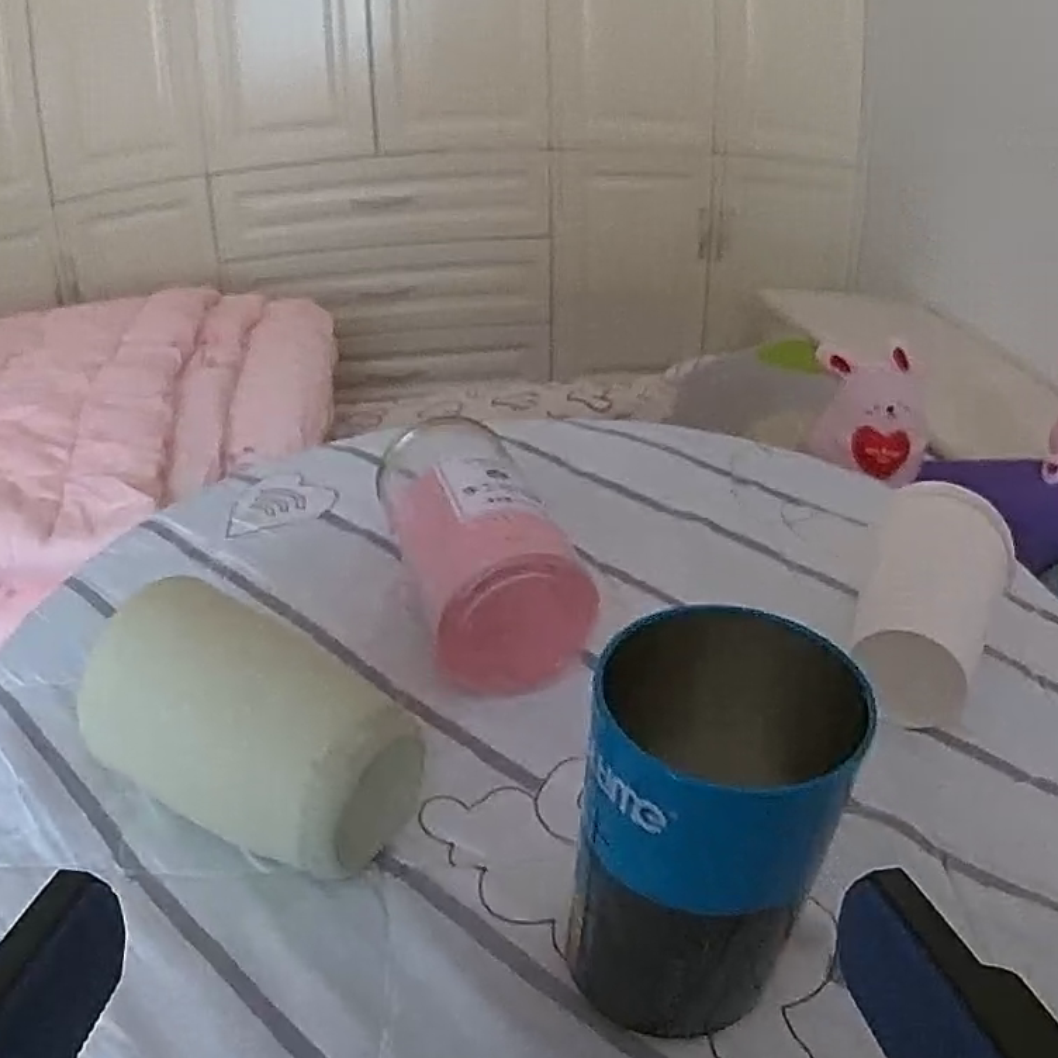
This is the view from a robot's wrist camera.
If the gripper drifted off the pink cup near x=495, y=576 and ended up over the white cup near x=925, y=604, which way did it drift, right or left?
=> right
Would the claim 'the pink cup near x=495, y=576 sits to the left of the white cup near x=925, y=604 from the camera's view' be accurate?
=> yes
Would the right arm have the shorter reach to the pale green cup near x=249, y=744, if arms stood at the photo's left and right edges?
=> no
